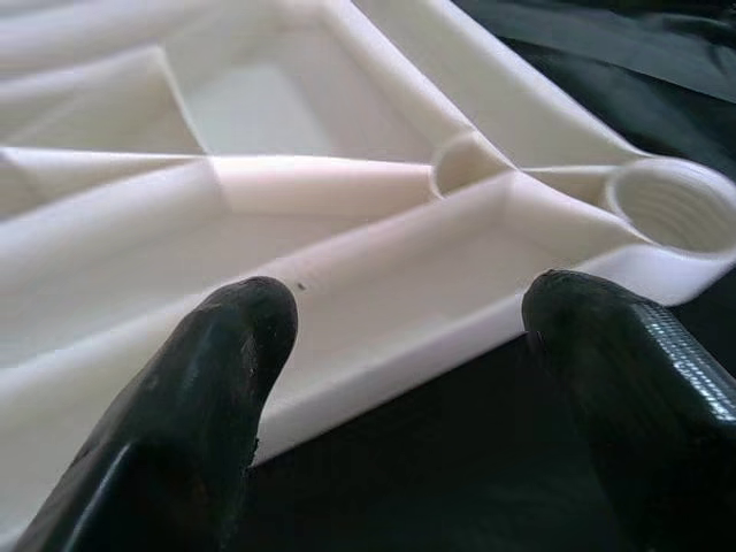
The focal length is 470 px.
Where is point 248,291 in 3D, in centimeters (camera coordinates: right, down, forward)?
(-2.3, 0.3, 8.7)

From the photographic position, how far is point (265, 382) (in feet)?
0.277

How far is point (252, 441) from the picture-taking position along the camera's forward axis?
0.251 ft

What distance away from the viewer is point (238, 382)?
0.069 meters

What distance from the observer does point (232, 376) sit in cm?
6.7

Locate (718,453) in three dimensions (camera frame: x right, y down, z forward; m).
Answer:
(0.041, 0.021, 0.055)

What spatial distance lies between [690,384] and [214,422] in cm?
6.1

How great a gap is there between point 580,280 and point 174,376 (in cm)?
7.1

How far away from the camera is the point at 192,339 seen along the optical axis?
0.223 feet

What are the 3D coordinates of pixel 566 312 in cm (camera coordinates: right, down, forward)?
(3.5, 0.7, 8.4)

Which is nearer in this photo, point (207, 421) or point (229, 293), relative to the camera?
point (207, 421)

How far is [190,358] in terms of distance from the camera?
0.211 feet

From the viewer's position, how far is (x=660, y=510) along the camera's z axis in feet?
0.200

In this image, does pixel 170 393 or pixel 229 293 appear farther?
pixel 229 293

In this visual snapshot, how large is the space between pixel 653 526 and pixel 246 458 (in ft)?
0.193

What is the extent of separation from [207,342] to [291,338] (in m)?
0.029

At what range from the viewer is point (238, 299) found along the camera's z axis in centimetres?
8.2

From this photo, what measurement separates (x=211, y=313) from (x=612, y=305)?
0.064 metres

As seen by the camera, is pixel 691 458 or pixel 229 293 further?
pixel 229 293

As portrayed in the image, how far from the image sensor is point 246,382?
73mm
